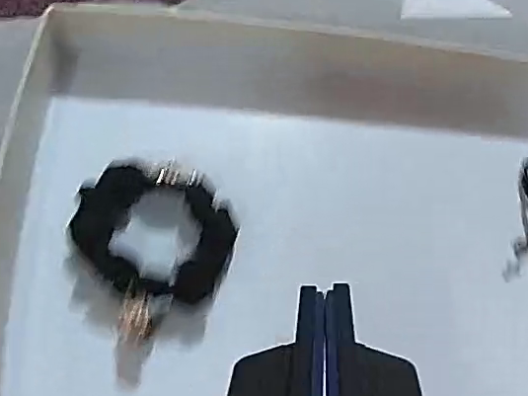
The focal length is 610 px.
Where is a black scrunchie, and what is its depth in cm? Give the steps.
Pixel: (106, 204)
Edge pixels: (71, 221), (233, 245)
Apparent size = sqrt((233 - 71)^2 + (245 - 221)^2) = 164 px
Actual size: about 6.3 cm
Depth = focal length * actual size / apparent size = 610 * 6.3 / 164 = 23.4 cm
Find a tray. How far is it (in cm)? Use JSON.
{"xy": [363, 160], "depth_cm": 27.5}
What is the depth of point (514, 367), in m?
0.24
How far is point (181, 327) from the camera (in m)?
0.22
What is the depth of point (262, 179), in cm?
26.0
